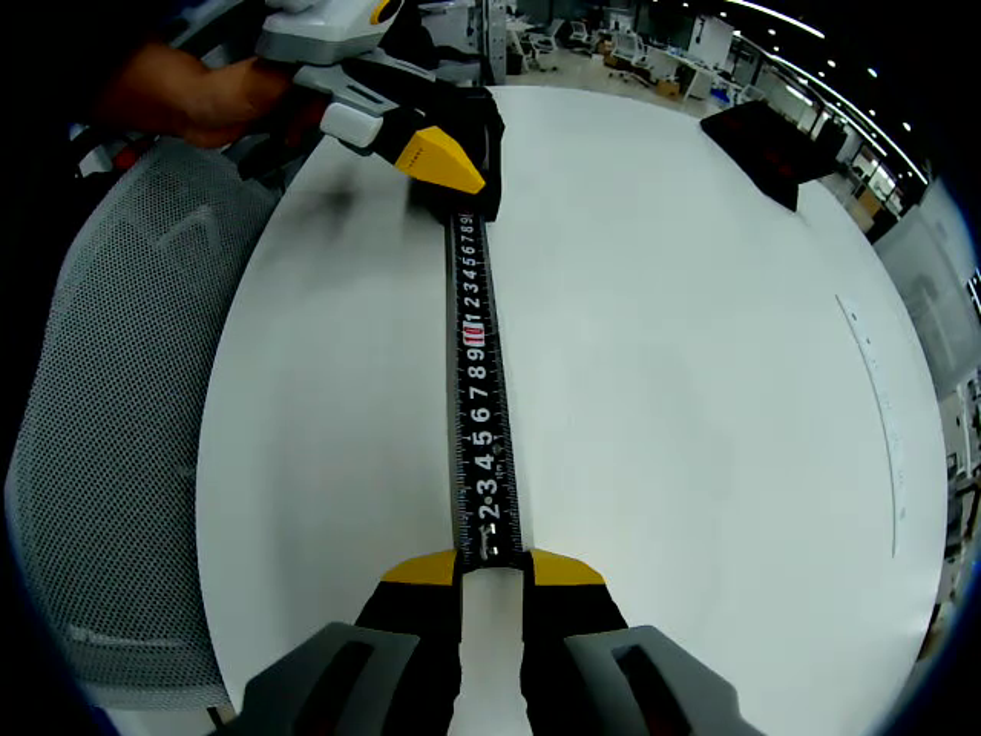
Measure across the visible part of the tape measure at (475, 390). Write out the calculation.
Physical size ≈ 2.1 cm
Edge pixels: (454, 393), (504, 388)
Size in pixels = √((504 − 454)² + (393 − 388)²) = 50 px
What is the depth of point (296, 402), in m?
0.153
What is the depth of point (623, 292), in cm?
17.6
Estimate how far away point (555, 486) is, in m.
0.136
